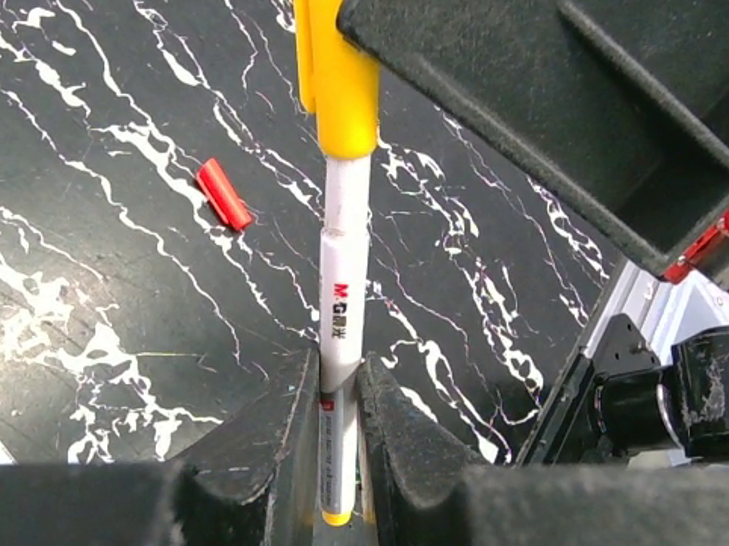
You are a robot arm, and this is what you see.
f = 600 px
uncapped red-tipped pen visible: no
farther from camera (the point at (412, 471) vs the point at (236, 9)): the point at (236, 9)
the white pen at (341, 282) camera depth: 125 millimeters
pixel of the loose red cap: (224, 195)
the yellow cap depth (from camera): 98 millimeters
